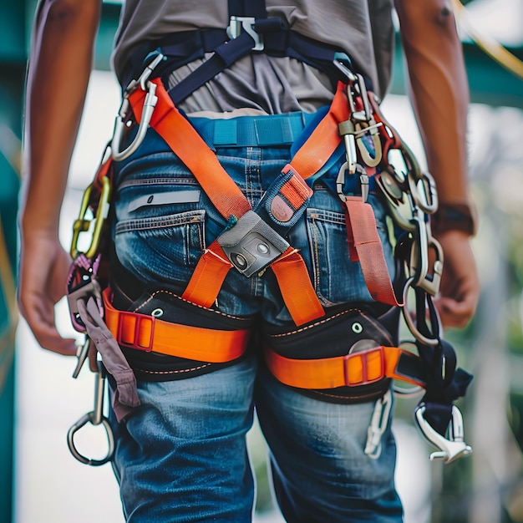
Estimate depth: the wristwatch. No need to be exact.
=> approximately 128 cm
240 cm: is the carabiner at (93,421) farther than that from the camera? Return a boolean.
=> false
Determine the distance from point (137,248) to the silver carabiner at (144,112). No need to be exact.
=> approximately 15 cm
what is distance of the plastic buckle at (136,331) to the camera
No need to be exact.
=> approximately 100 cm
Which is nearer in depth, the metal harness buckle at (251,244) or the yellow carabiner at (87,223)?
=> the metal harness buckle
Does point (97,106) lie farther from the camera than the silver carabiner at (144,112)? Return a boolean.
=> true
